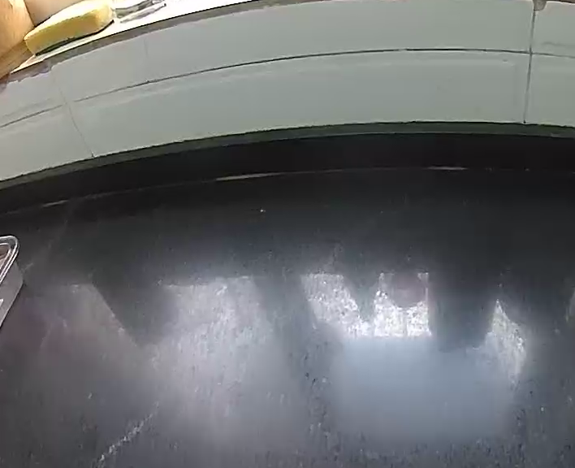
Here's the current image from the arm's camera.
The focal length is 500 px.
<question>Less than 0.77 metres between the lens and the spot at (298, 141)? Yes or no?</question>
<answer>yes</answer>
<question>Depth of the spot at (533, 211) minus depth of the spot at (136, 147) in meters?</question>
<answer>around -0.127 metres</answer>
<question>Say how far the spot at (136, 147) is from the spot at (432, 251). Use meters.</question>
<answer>around 0.328 metres</answer>
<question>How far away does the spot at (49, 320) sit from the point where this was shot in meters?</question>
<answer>around 0.424 metres</answer>
